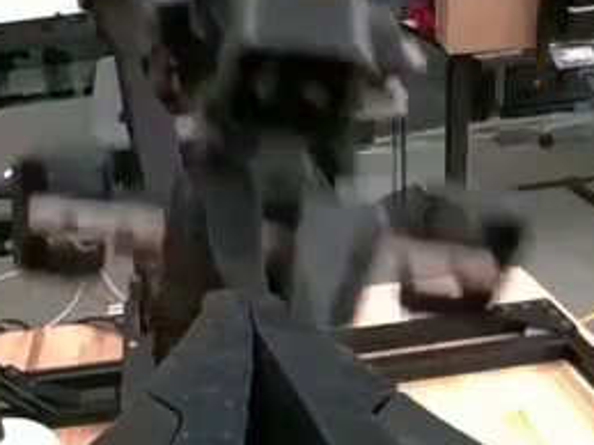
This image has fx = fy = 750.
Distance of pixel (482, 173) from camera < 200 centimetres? No
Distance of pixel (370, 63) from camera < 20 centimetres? No
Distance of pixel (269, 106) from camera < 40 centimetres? Yes
